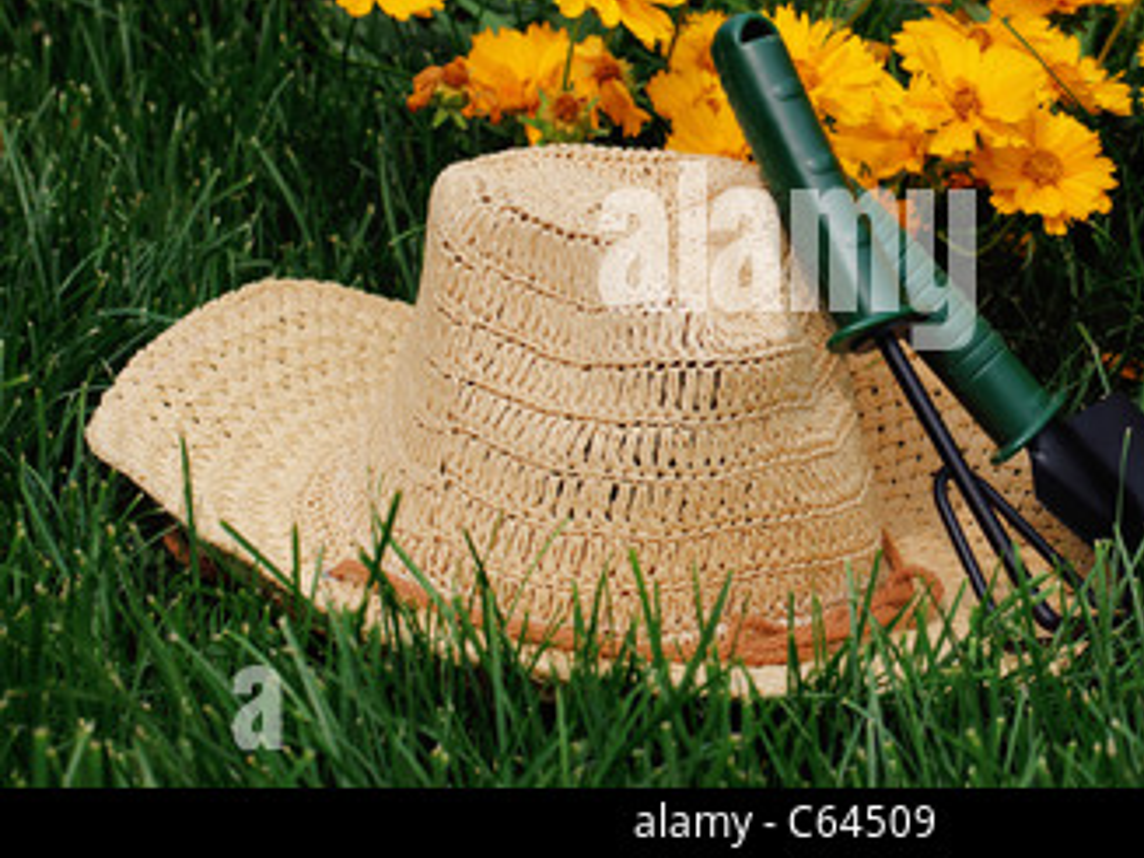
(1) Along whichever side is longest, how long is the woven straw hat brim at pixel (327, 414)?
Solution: About 363 millimetres.
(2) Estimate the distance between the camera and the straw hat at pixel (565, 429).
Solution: About 991 millimetres.
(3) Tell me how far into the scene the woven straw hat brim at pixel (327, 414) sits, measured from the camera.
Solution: About 1119 millimetres.
